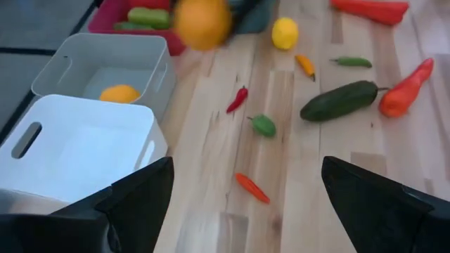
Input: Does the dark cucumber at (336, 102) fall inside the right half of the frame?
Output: yes
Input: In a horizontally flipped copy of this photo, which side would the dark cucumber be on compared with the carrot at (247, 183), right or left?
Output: left
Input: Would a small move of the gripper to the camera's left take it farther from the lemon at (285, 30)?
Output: yes
